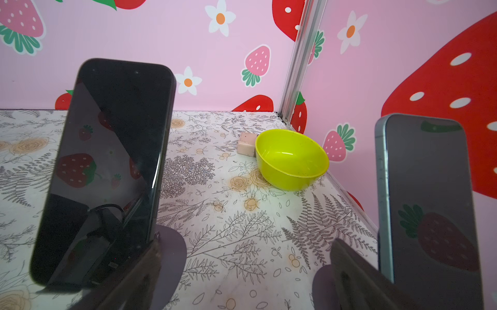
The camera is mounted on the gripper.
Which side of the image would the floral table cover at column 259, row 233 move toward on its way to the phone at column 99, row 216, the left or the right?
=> left
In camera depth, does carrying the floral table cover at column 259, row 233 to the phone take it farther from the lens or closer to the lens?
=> closer
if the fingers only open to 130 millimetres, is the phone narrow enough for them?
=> yes
